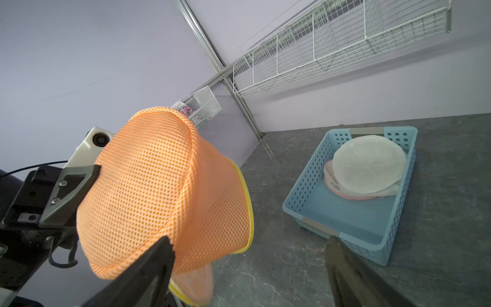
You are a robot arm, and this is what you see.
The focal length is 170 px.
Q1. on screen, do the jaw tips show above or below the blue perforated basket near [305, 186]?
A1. below

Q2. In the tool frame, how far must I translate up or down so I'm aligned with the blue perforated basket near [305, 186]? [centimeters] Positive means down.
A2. 21.2

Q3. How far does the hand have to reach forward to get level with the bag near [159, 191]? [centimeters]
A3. 5.3

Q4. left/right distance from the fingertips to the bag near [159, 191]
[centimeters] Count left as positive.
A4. 7.6

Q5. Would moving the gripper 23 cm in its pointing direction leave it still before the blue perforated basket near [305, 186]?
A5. yes

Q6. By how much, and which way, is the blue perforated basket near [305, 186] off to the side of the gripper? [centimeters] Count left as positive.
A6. -16.1

